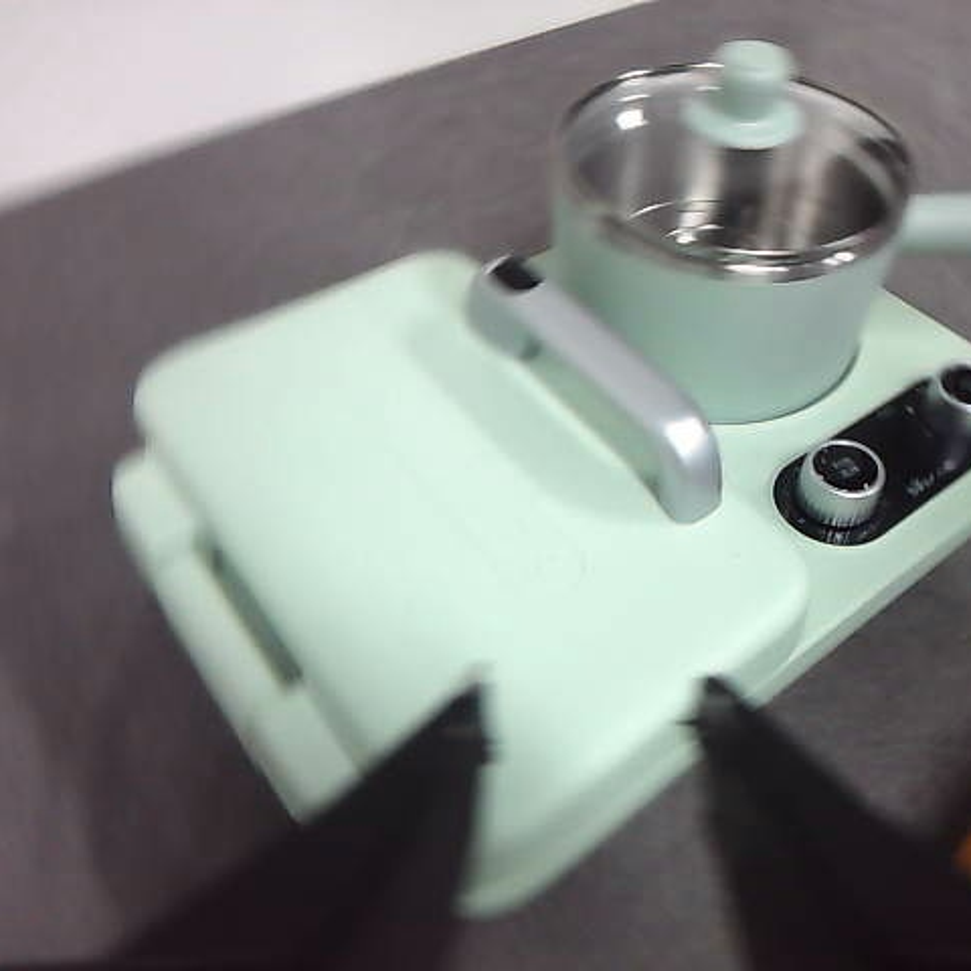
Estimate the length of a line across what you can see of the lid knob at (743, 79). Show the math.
Real size ≈ 4.3 cm
Edge pixels: (743, 41), (743, 148)
Size in the image = 148 - 41 = 107 px
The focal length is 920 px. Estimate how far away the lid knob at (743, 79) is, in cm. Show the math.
Distance = focal length · real size / size in the image = 920 · 4.3 / 107 = 37.0 cm
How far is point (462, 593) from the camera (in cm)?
31.6
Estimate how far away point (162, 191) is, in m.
0.617
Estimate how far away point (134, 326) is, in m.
0.530
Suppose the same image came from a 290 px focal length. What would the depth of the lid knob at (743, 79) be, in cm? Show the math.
Distance = focal length · real size / size in the image = 290 · 4.3 / 107 = 11.7 cm
